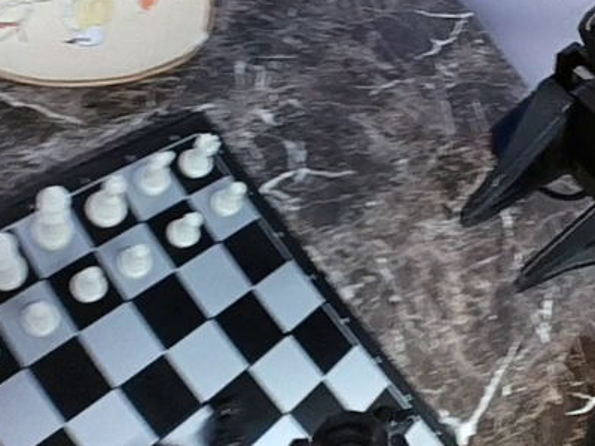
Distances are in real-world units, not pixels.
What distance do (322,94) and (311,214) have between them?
4.37 inches

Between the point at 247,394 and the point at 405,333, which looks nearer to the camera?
the point at 247,394

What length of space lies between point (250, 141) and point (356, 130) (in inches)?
3.82

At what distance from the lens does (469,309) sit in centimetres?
37.7

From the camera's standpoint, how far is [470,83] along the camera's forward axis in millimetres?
515

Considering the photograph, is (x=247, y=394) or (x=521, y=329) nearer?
(x=247, y=394)

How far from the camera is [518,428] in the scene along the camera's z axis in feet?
1.149

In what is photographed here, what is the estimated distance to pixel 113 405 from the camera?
0.223 meters

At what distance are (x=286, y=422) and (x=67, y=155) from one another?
0.194 meters

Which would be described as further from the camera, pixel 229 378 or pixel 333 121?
pixel 333 121

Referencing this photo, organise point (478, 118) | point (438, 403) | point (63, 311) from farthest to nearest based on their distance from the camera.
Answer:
point (478, 118)
point (438, 403)
point (63, 311)

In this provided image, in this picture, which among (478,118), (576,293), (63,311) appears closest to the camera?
(63,311)

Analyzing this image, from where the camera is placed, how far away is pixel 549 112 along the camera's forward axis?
0.214 metres

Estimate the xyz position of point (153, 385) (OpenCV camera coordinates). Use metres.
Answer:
(-0.071, 0.080, 0.236)

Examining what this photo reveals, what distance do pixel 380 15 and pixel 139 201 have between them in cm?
34.0

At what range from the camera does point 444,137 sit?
45.1 cm

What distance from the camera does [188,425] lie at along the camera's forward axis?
235mm

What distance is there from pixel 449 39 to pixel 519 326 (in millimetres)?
330

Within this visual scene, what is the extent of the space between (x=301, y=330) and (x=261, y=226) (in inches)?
2.58

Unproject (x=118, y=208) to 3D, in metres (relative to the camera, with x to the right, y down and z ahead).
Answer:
(-0.093, -0.006, 0.255)

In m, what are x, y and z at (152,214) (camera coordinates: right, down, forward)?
(-0.079, -0.004, 0.273)

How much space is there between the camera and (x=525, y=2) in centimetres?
60.7

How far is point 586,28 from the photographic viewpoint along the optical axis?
5.70 inches
